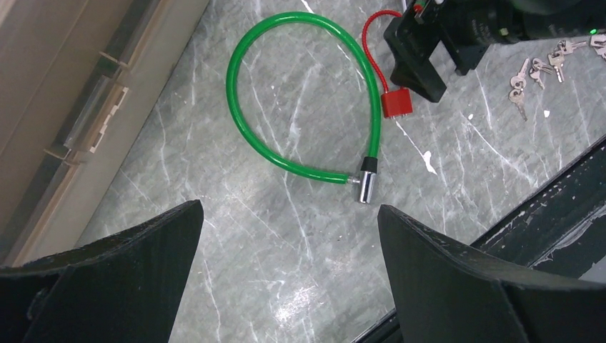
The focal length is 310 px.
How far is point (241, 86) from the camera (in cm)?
39.3
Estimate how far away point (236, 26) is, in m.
0.393
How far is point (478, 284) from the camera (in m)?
0.065
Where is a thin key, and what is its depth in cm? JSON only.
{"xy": [556, 56], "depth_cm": 41.3}
